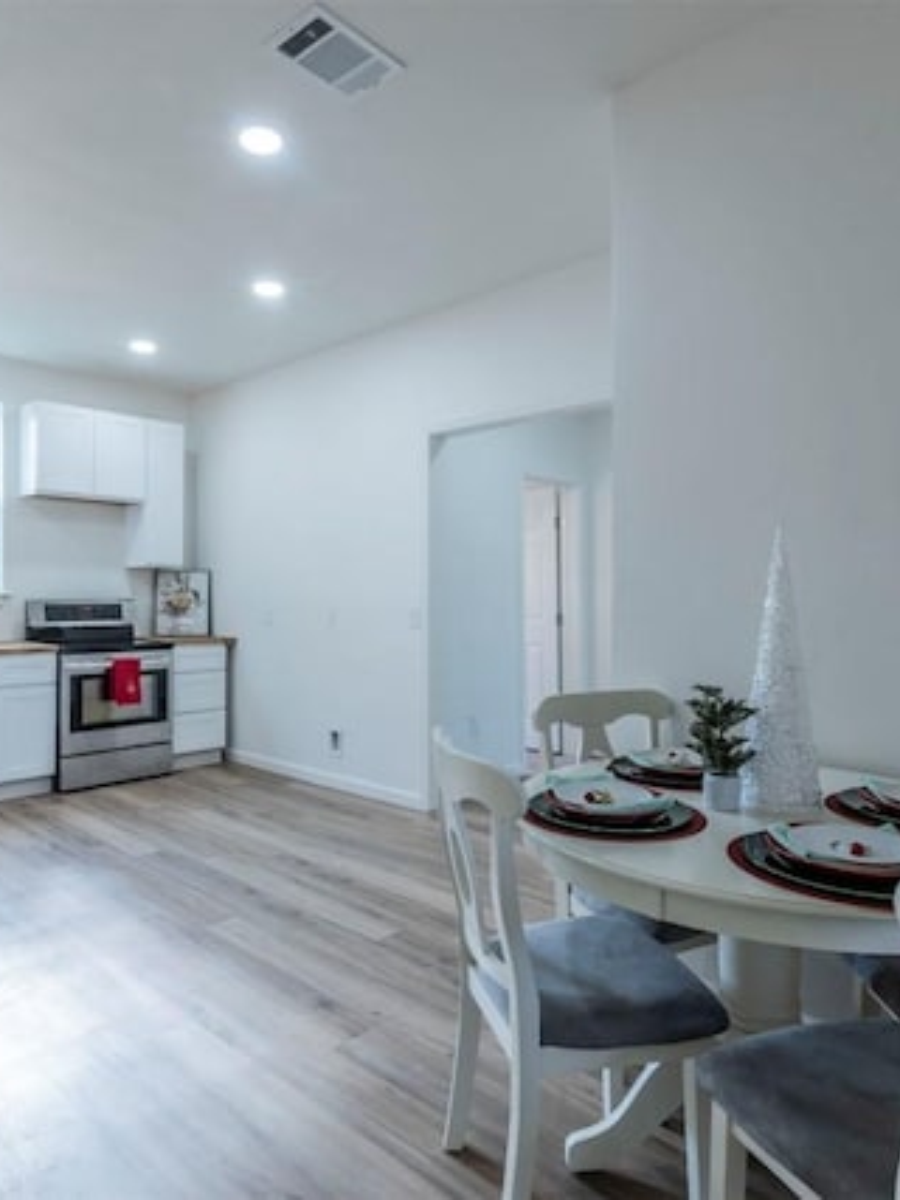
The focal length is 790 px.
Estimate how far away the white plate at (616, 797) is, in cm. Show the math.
Edges: (547, 790), (671, 803)
Real size ≈ 25.3 cm
Apparent size = √((671 - 547)² + (803 - 790)²) = 125 px
Depth = focal length × real size / apparent size = 790 × 25.3 / 125 = 159.9 cm
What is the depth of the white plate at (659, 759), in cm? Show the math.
Edges: (629, 759), (700, 759)
Real size ≈ 17.7 cm
Apparent size = 700 - 629 = 71 px
Depth = focal length × real size / apparent size = 790 × 17.7 / 71 = 196.9 cm
